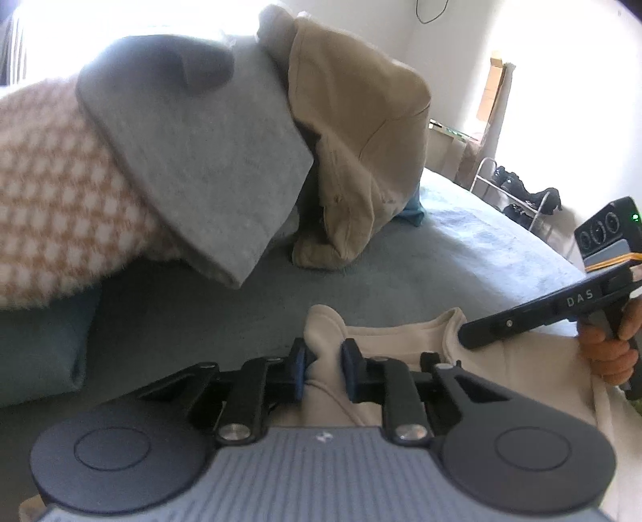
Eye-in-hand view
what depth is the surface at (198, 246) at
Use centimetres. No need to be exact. 13cm
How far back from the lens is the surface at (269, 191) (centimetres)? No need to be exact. 16cm
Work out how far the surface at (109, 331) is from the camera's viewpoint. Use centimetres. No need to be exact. 14cm
